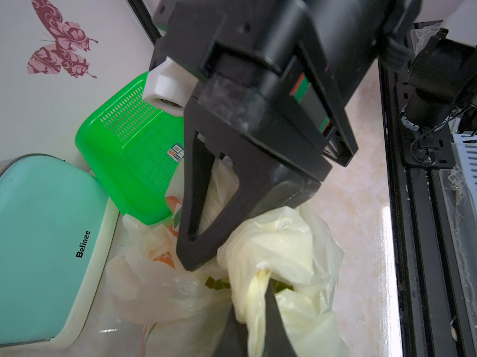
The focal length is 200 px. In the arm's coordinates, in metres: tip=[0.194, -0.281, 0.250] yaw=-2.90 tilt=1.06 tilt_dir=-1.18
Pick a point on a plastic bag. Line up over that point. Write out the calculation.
Plastic bag: pixel (288, 240)
Spot straight below the gripper: (251, 284)
Gap right in the picture ≈ 0.020 m
Gap up in the picture ≈ 0.013 m
Picture right, in the arm's axes = (cos(yaw), sin(yaw)) = (cos(-2.90), sin(-2.90)) = (-0.971, -0.239)
Picture up, in the arm's axes = (-sin(yaw), cos(yaw)) = (0.239, -0.971)
Move = gap right · picture right + gap up · picture up = 0.020 · (-0.971, -0.239) + 0.013 · (0.239, -0.971) = (-0.016, -0.017) m
Target = tip + move = (0.194, -0.281) + (-0.016, -0.017) = (0.178, -0.298) m
Length of the move = √((-0.016)² + (-0.017)²) = 0.023 m
Already lined up (within 0.02 m)? 0.023 ≥ 0.02, so no
